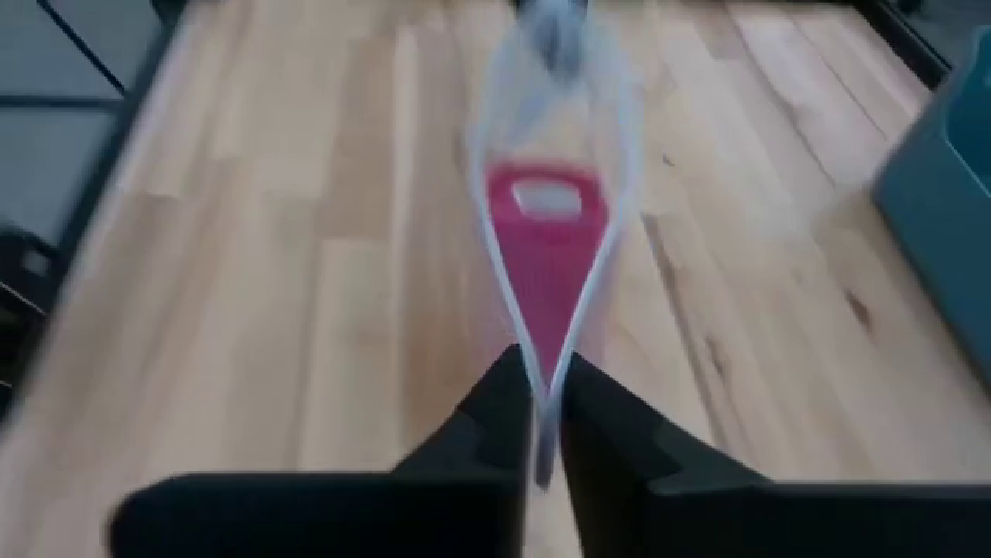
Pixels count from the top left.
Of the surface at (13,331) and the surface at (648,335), the surface at (13,331) is higher.
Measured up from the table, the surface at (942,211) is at 2 inches.
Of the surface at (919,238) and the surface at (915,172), the surface at (919,238) is lower.
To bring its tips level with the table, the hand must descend 7 inches.
